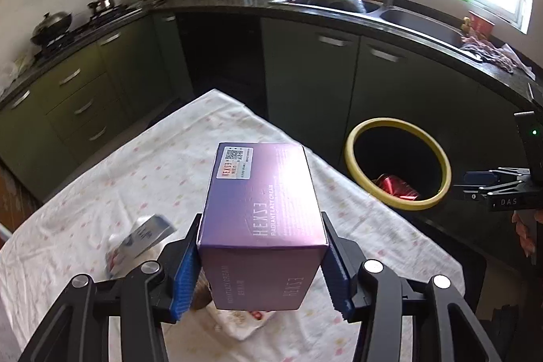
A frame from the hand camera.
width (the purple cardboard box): 49 millimetres
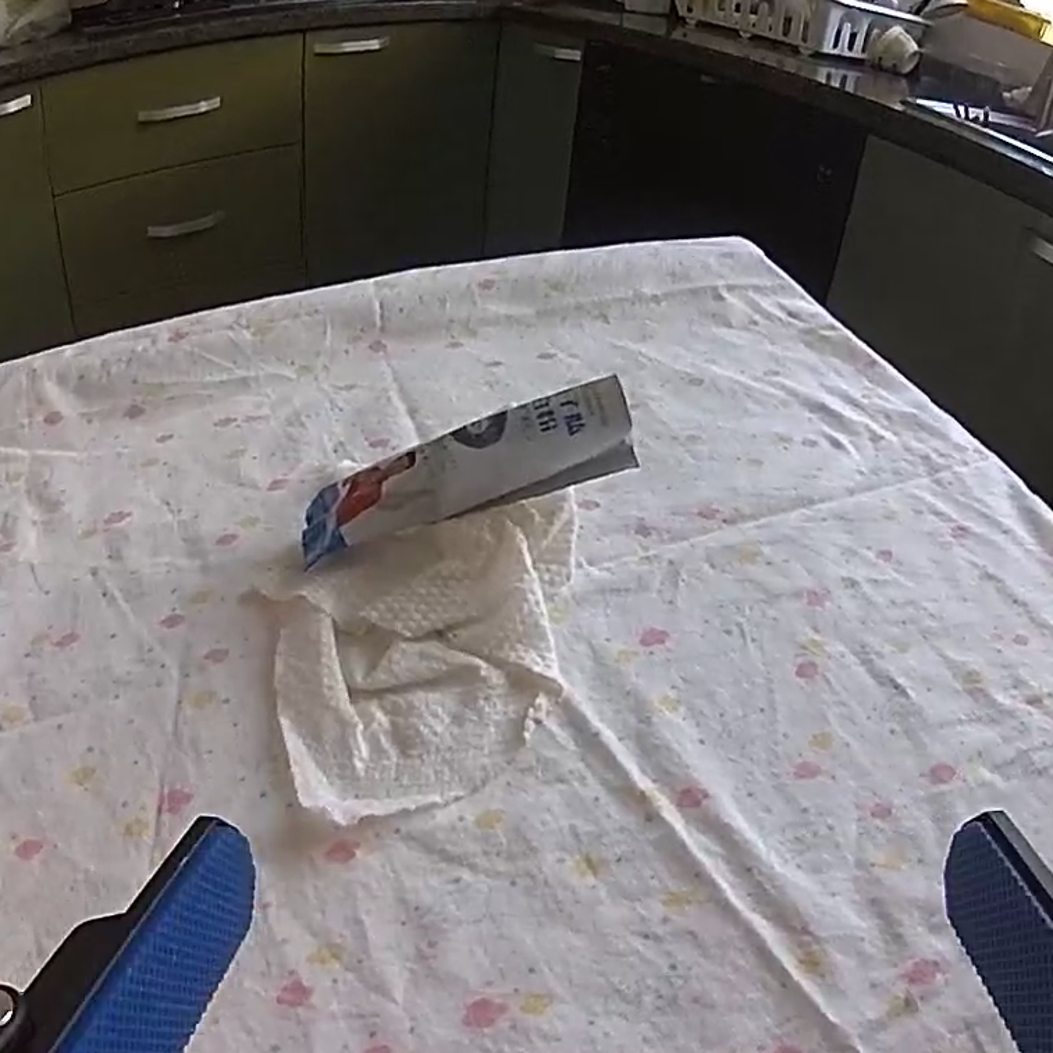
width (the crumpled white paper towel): 92 millimetres
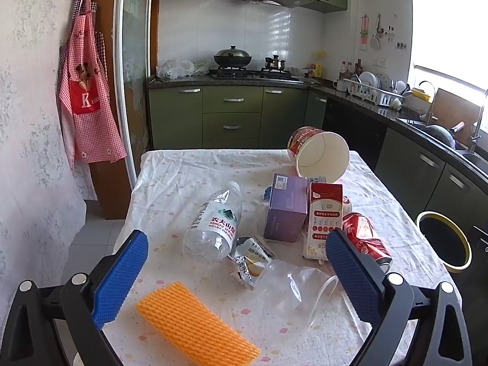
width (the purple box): 56 millimetres
